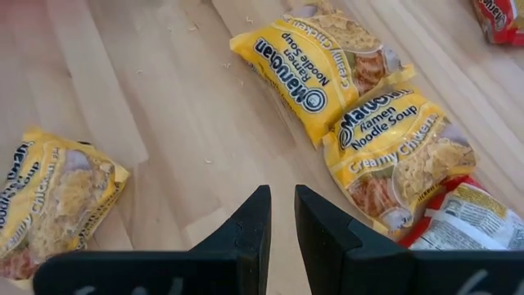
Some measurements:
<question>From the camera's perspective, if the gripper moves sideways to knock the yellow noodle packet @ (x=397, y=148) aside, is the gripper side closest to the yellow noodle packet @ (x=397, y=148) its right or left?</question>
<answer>right</answer>
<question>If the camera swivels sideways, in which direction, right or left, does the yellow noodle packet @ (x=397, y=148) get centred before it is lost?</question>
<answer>right</answer>
